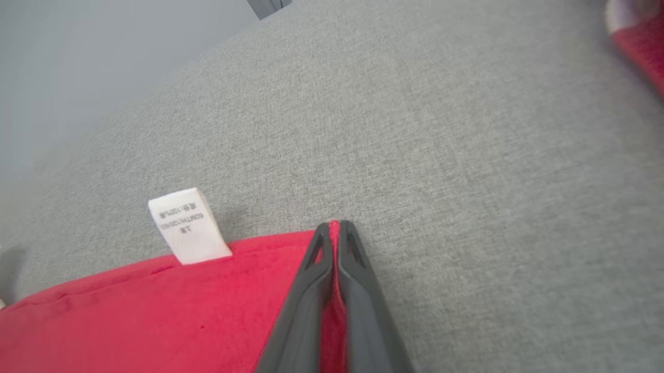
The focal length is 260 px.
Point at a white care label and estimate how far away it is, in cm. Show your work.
Pixel: (188, 227)
Edge pixels: (171, 193), (204, 261)
Span in the image = √((204 - 171)² + (261 - 193)²) = 76 px
Physical span ≈ 3.2 cm
Distance from the camera = focal length · physical span / span in the image = 260 · 3.2 / 76 = 10.9 cm
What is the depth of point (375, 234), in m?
0.095
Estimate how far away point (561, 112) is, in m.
0.089
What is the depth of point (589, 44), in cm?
9.5
